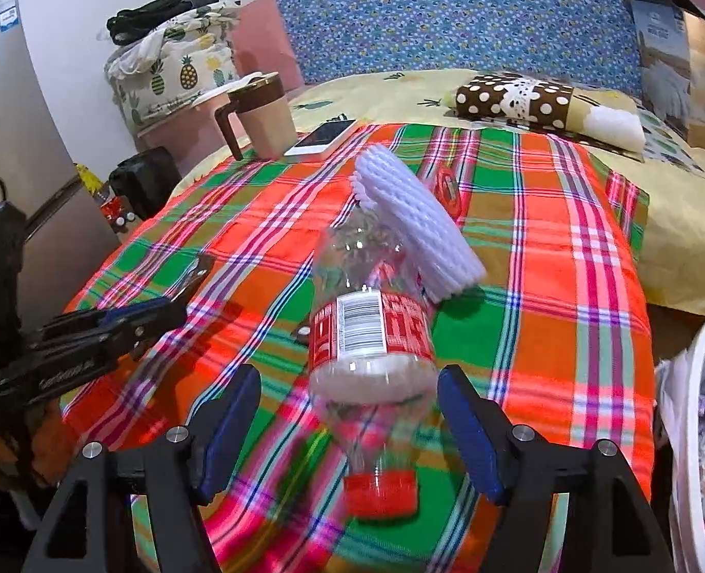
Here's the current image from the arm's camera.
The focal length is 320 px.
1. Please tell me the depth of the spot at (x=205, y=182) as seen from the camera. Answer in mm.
455 mm
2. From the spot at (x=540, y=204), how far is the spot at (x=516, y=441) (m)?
0.241 m
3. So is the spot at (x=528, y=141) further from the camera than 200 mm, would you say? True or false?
true
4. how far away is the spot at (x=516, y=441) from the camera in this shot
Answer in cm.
6.9 cm
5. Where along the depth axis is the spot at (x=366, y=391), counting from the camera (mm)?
116 mm
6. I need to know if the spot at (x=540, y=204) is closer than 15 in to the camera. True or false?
true
